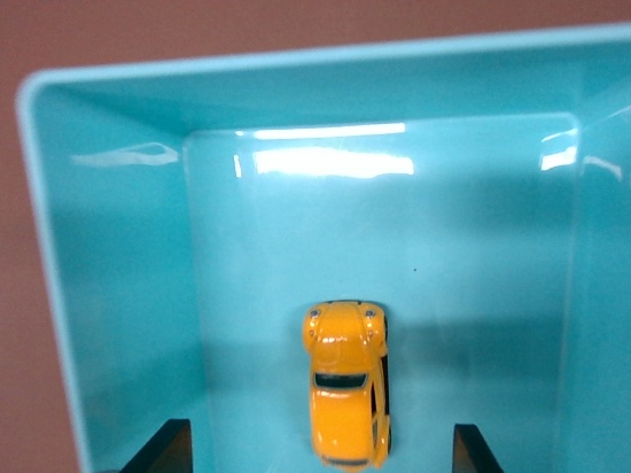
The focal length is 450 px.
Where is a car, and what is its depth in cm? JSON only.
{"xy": [348, 400], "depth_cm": 23.7}
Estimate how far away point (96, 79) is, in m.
0.160
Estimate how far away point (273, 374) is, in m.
0.284
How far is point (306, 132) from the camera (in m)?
0.247
